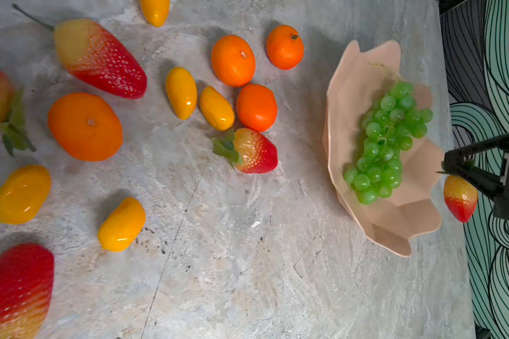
Does the red strawberry fit in 9.5 cm of space side to side? Yes.
What's the range from the camera to the red strawberry? Approx. 29.9 cm.
